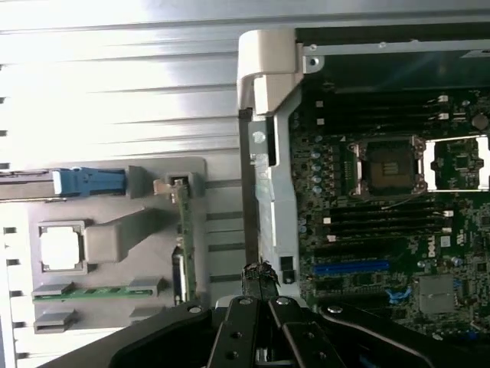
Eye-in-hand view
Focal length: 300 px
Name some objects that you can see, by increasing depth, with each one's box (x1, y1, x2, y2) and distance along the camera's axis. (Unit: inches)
green expansion card: [174, 180, 196, 301]; 11.8 in
open computer chassis: [238, 24, 490, 345]; 14.2 in
green motherboard: [289, 88, 490, 344]; 14.3 in

